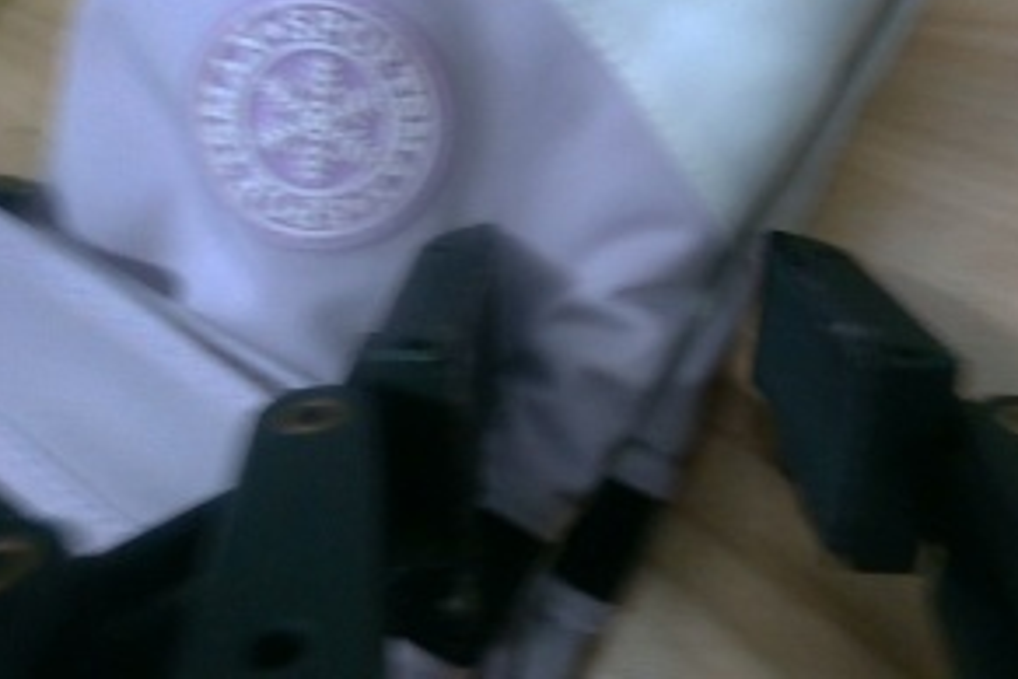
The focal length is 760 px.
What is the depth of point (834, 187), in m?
0.122
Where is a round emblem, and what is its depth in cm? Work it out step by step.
Position in the image: (320, 92)
Edges: (197, 120), (446, 120)
Span in the image = 446 - 197 = 249 px
True span ≈ 3.2 cm
Depth = focal length × true span / span in the image = 760 × 3.2 / 249 = 9.8 cm
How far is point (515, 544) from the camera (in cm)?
9.5
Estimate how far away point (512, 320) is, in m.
0.105
